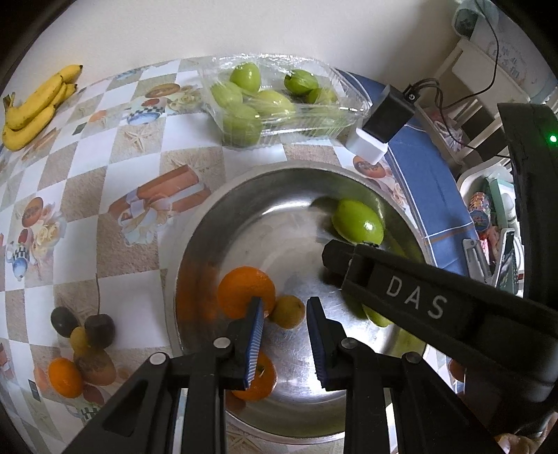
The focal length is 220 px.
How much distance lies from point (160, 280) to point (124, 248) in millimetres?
46

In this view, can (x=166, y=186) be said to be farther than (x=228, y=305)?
Yes

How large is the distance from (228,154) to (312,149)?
97mm

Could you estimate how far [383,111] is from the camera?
0.619ft

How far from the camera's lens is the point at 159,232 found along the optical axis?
162 millimetres

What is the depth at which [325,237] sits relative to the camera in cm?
19.9

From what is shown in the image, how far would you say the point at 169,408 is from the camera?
49 mm

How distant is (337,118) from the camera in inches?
8.05

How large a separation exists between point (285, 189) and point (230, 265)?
0.263ft

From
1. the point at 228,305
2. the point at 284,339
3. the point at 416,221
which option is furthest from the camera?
the point at 416,221

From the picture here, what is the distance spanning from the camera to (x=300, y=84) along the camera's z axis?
0.760 feet

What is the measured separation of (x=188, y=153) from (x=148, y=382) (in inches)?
8.09

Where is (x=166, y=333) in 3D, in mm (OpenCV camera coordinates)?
(-91, 68, 140)

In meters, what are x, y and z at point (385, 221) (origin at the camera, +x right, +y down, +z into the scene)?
(0.105, -0.025, 0.201)

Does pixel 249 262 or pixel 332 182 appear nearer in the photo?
pixel 249 262

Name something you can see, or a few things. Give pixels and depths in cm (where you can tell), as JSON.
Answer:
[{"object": "steel bowl", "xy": [195, 244], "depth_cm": 14.1}, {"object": "bananas", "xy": [35, 101]}, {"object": "table", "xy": [87, 195]}]

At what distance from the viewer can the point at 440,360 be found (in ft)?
0.62

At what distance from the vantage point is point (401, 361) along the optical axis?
0.06m
